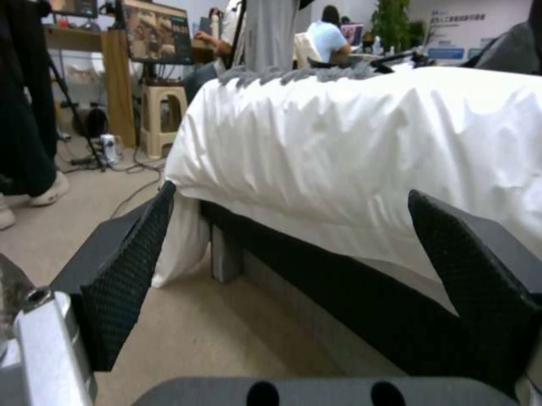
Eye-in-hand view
the spot at pixel x=323, y=302 camera range = 23.8 inches
the spot at pixel x=43, y=55 / the spot at pixel x=323, y=302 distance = 70.0 inches
the spot at pixel x=196, y=80 camera distance = 93.4 inches
the spot at pixel x=318, y=261 z-depth = 23.5 inches
the spot at pixel x=471, y=360 camera distance = 15.9 inches
range to the spot at pixel x=166, y=108 = 86.1 inches
the spot at pixel x=318, y=261 to the spot at pixel x=471, y=360 straight line = 11.2 inches
real distance the spot at pixel x=196, y=80 to the spot at pixel x=166, y=108 = 13.7 inches
